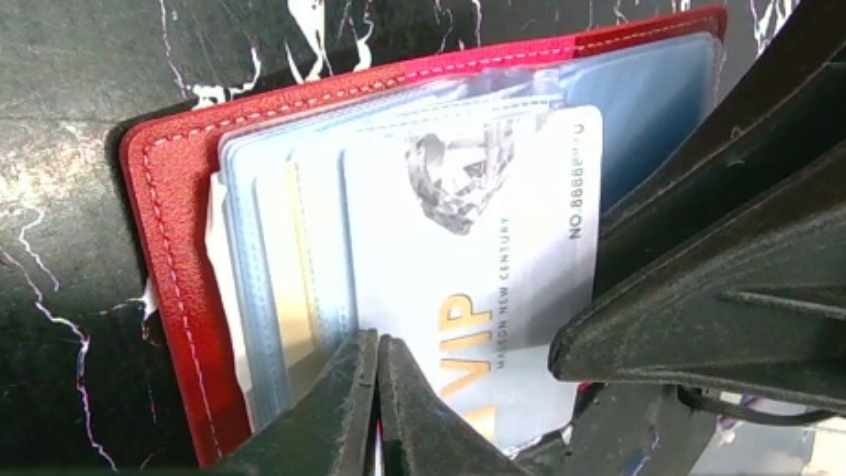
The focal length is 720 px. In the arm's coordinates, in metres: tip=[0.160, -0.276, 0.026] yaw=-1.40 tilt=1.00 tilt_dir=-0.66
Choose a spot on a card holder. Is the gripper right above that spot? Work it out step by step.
Card holder: pixel (167, 152)
Going straight down, the gripper lands at: (324, 334)
Error right in the picture ≈ -0.038 m
Error up in the picture ≈ 0.044 m
Picture right, in the arm's axes = (cos(yaw), sin(yaw)) = (cos(-1.40), sin(-1.40)) = (0.170, -0.985)
Picture up, in the arm's axes = (-sin(yaw), cos(yaw)) = (0.985, 0.170)
Move = error right * picture right + error up * picture up = -0.038 * (0.170, -0.985) + 0.044 * (0.985, 0.170) = (0.037, 0.045) m
Goal = tip + move = (0.160, -0.276) + (0.037, 0.045) = (0.197, -0.231) m
Length of the move = sqrt(0.037^2 + 0.045^2) = 0.058 m
Lined up (within 0.02 m)? 0.058 >= 0.02, so no
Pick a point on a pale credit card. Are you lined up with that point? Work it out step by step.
Pale credit card: pixel (473, 216)
Going straight down, the gripper lands at: (324, 334)
Error right in the picture ≈ 0.012 m
Error up in the picture ≈ 0.029 m
Picture right, in the arm's axes = (cos(yaw), sin(yaw)) = (cos(-1.40), sin(-1.40)) = (0.170, -0.985)
Picture up, in the arm's axes = (-sin(yaw), cos(yaw)) = (0.985, 0.170)
Move = error right * picture right + error up * picture up = 0.012 * (0.170, -0.985) + 0.029 * (0.985, 0.170) = (0.031, -0.007) m
Goal = tip + move = (0.160, -0.276) + (0.031, -0.007) = (0.191, -0.283) m
Length of the move = sqrt(0.031^2 + (-0.007)^2) = 0.032 m
Lined up (within 0.02 m)? 0.032 >= 0.02, so no
